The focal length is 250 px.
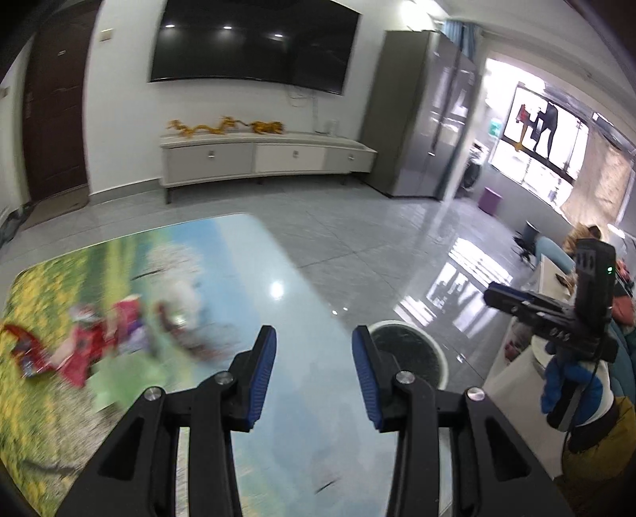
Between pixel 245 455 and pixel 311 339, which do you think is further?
pixel 311 339

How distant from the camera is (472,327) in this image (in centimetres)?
105.6

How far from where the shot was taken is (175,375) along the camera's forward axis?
0.218 meters

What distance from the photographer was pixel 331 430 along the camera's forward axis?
0.693 ft

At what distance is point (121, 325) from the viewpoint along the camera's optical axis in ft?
0.738

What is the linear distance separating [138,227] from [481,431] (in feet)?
5.031

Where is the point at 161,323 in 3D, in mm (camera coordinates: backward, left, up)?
(-262, 194, -70)

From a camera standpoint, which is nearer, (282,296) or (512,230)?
(282,296)

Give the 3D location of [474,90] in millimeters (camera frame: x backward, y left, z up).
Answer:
(-1739, -1805, 1992)

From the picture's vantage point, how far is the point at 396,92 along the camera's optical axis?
170.5 centimetres

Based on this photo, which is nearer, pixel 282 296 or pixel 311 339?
pixel 311 339

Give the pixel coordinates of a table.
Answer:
(254, 302)

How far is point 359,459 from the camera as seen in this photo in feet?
0.616

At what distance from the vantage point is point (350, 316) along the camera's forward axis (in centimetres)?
97.3

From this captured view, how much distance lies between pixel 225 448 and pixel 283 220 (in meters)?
1.460

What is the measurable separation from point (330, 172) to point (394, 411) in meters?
2.136

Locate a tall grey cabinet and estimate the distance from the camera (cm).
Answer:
[421,119], 170.9 cm

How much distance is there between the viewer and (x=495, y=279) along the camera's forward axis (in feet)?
4.982

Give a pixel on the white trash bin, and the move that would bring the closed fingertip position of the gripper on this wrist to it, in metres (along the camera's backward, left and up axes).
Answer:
[433, 358], offset (-0.433, -0.319, -0.206)

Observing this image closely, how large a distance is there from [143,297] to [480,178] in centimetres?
443.3
